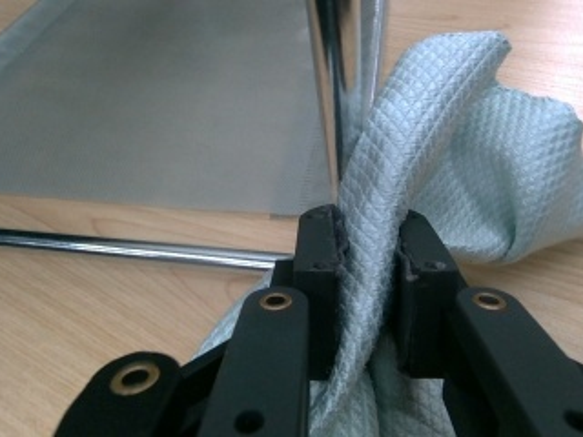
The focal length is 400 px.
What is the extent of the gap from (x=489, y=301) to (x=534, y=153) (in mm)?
45

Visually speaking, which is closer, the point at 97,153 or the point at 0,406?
the point at 0,406

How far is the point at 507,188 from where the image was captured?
99mm

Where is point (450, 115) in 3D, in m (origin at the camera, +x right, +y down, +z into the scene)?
(0.038, -0.024, 0.090)

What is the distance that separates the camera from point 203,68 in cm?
25.0

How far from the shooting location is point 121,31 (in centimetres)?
29.2

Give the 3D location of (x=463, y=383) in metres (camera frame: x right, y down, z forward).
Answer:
(0.029, 0.028, 0.065)

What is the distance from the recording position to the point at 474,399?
0.060 meters

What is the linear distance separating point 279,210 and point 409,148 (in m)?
0.093

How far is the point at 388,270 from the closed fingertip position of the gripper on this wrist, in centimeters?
2.7

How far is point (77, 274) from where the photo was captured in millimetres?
171

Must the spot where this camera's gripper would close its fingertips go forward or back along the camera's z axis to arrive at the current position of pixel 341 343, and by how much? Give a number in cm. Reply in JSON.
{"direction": "back", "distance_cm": 3.1}

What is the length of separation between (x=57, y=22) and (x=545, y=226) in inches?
14.04

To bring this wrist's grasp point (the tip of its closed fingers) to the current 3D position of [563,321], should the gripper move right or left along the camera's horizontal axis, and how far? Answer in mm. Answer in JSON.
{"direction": "right", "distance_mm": 75}

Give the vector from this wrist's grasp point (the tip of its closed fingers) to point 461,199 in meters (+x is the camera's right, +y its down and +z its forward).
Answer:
(0.031, -0.012, 0.001)

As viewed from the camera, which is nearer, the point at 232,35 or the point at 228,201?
the point at 228,201

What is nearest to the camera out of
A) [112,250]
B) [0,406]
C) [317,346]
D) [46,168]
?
[317,346]

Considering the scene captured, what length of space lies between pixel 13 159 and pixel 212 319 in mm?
154

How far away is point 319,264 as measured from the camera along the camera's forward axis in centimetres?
7.8

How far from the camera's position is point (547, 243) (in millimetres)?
115

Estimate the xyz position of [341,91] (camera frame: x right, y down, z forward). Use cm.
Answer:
(1.2, -3.0, 9.4)

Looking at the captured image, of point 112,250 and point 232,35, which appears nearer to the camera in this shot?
point 112,250

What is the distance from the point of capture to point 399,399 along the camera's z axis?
8.0 centimetres

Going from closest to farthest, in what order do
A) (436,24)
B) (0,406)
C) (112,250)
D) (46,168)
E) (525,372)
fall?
(525,372)
(0,406)
(112,250)
(46,168)
(436,24)

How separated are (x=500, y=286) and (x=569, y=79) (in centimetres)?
13.8

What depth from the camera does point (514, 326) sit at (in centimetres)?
6.1
